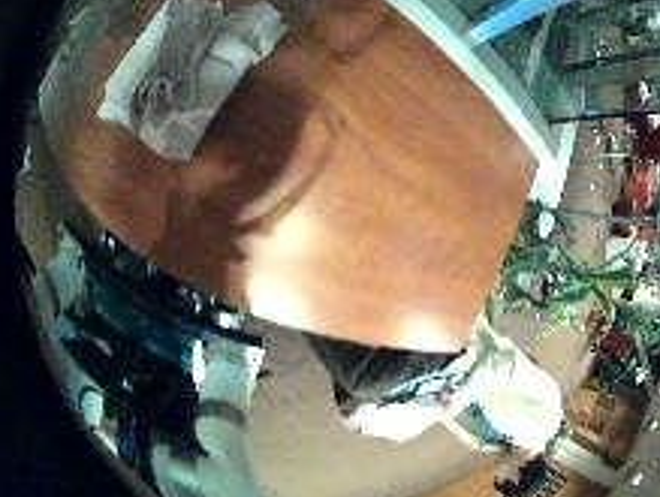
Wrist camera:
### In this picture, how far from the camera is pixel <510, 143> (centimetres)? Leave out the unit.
38.6

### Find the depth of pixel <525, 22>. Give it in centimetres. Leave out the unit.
29.6

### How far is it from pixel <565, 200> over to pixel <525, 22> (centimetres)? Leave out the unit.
228.1

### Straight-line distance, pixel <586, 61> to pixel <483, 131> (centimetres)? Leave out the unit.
68.8

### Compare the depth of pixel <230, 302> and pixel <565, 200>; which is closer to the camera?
pixel <230, 302>

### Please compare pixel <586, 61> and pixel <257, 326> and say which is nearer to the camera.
pixel <586, 61>

